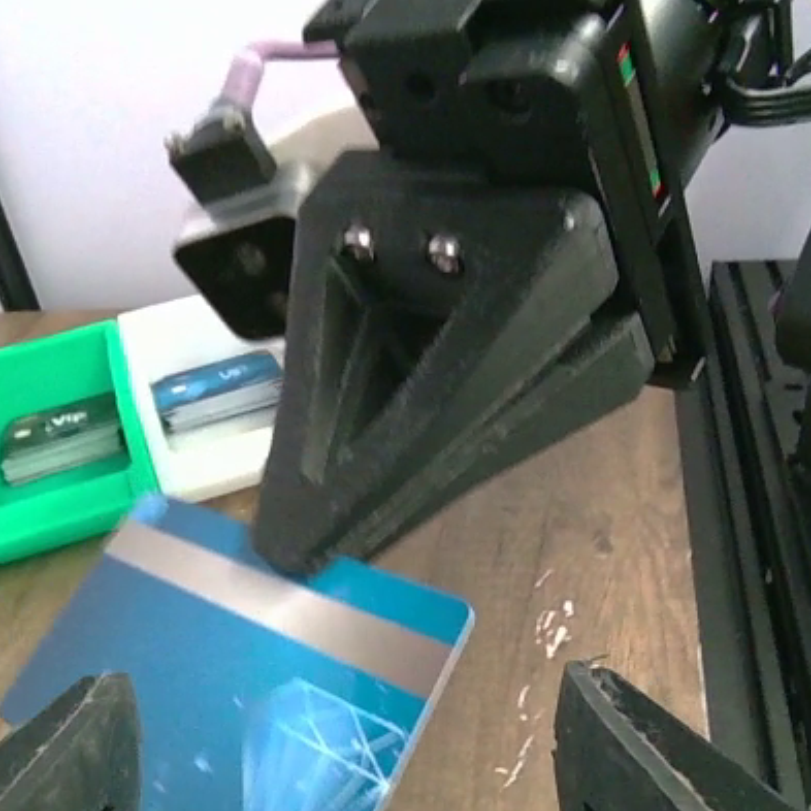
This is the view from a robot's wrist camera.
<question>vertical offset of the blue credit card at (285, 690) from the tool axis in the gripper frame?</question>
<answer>It's 0.8in down.</answer>
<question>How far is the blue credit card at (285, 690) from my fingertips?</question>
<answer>About 1.4in from the blue credit card at (285, 690).</answer>
